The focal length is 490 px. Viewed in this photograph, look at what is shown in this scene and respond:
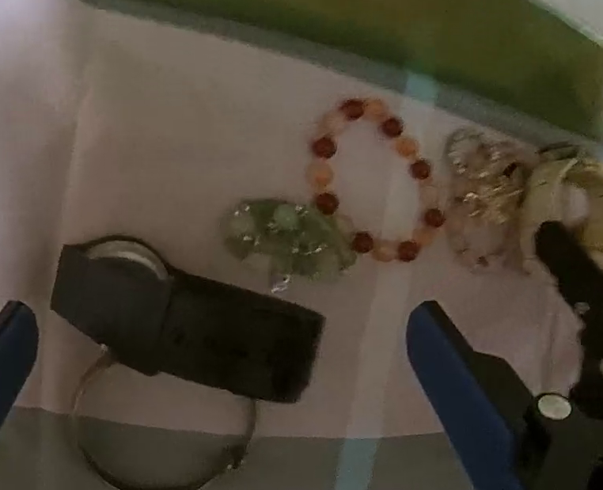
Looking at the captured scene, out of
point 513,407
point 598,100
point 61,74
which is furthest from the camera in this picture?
point 598,100

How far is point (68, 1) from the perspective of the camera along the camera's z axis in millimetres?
131

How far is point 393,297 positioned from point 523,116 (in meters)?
0.114

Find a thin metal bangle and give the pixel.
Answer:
(166,459)

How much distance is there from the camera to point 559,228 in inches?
7.12

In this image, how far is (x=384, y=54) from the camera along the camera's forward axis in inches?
6.83

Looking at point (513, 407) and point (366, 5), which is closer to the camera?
point (513, 407)

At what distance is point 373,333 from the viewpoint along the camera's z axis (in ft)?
0.595

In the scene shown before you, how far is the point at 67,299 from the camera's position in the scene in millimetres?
128

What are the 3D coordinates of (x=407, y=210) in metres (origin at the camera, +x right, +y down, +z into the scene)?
(0.042, -0.013, 0.187)

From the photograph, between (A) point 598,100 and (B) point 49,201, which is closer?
(B) point 49,201

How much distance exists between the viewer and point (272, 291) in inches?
6.46

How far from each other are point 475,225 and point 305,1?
0.390 feet

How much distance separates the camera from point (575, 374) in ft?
0.794

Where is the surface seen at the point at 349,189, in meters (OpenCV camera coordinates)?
(0.017, -0.020, 0.175)

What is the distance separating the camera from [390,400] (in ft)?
0.611

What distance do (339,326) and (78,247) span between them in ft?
0.309

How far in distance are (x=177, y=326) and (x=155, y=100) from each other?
0.072 meters
